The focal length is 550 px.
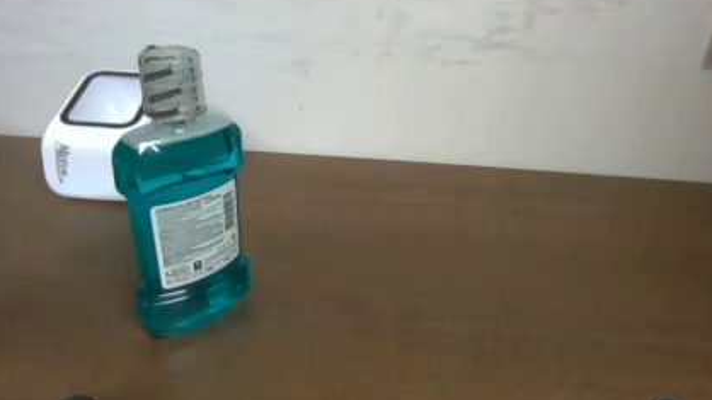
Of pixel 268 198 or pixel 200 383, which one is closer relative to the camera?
pixel 200 383

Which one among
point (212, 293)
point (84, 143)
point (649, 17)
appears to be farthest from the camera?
point (649, 17)

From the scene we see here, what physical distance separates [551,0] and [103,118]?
0.449 m

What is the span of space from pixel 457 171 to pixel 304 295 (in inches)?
11.10

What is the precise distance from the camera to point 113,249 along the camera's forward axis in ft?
1.460

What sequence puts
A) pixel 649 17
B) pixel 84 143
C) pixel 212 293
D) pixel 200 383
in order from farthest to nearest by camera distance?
pixel 649 17 > pixel 84 143 > pixel 212 293 > pixel 200 383

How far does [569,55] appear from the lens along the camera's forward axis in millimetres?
584

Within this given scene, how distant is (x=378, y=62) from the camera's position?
596 mm

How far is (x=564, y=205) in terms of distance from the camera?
21.89 inches

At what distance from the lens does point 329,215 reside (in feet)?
1.683

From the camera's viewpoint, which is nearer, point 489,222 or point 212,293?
point 212,293

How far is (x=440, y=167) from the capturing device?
625 mm

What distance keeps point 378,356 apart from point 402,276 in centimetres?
9.3

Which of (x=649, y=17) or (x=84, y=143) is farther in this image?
(x=649, y=17)

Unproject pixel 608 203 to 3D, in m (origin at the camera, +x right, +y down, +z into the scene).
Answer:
(0.262, 0.004, 0.566)

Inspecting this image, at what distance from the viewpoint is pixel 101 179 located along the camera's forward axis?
1.645 feet

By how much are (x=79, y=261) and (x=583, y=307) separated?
38.5 cm

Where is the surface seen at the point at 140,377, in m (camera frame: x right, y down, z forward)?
(-0.127, 0.105, 0.324)

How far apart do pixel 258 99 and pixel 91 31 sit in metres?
0.186

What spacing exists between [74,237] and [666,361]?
45.6 cm

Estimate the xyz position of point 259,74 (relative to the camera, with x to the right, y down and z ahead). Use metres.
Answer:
(-0.104, -0.136, 0.608)

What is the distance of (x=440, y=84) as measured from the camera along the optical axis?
60.4cm

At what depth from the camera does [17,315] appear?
0.368m
